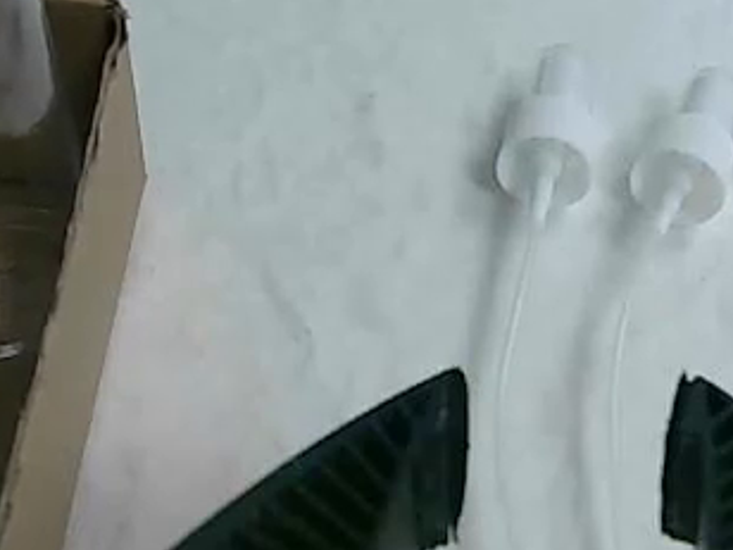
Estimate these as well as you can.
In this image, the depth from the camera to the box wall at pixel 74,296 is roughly 20.3 centimeters.
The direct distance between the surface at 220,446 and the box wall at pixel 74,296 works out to 4.3 centimeters.
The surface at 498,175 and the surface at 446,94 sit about 3.2 centimeters from each other.
